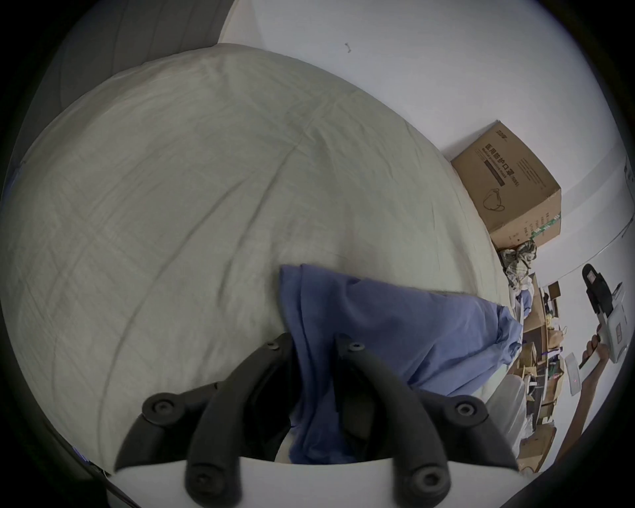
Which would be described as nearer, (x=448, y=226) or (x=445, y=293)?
(x=445, y=293)

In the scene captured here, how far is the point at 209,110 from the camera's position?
15.9 cm

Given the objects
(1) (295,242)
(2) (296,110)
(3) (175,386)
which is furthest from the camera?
(2) (296,110)

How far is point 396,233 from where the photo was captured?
8.29 inches

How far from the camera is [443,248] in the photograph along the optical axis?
0.269 meters

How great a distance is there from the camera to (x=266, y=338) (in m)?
0.102

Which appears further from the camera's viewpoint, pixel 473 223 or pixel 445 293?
pixel 473 223

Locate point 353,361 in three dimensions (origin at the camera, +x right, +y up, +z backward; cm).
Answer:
(1.6, -4.9, -7.5)

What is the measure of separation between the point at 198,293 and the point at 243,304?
0.092 feet

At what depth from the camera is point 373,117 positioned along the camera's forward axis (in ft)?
1.405

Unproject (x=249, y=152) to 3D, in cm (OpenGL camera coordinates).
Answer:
(-6.7, 9.9, -15.7)

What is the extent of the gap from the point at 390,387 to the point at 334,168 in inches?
8.44

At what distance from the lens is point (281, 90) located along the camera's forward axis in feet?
0.852

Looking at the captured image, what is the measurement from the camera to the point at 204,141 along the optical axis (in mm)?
139

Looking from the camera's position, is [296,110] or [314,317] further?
[296,110]

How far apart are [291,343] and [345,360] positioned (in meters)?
0.031

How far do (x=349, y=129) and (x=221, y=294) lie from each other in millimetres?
332

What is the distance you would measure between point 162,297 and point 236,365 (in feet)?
0.190

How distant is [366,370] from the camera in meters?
0.068

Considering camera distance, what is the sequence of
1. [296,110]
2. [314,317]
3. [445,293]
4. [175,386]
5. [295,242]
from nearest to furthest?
[175,386] < [314,317] < [295,242] < [445,293] < [296,110]

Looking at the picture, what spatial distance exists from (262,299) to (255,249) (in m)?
0.034

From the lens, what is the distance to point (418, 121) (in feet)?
2.557

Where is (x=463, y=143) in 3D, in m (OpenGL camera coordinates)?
(0.926, 0.705, -0.811)
